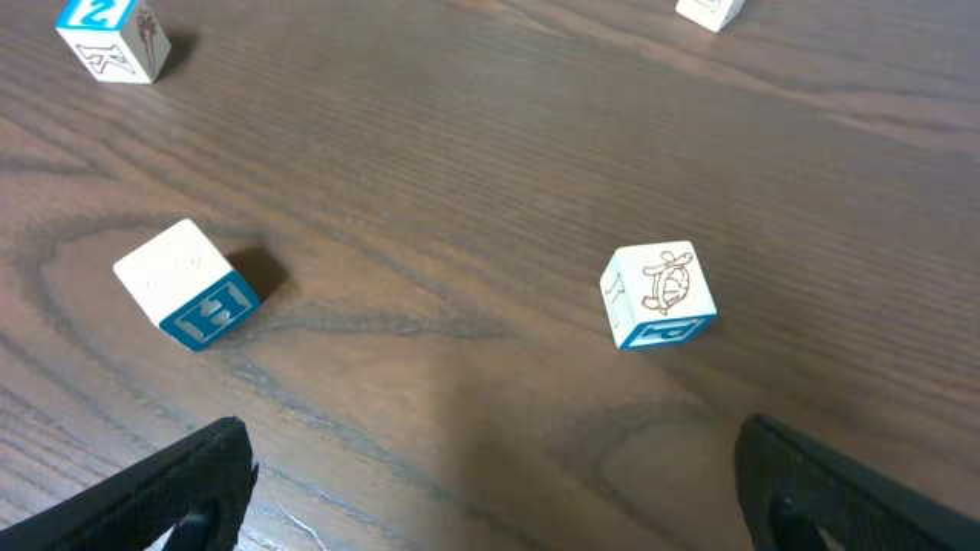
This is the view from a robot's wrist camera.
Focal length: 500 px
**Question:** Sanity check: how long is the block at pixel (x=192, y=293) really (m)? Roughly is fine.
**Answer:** 0.04 m

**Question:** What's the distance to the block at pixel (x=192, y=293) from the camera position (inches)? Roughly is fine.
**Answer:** 7 in

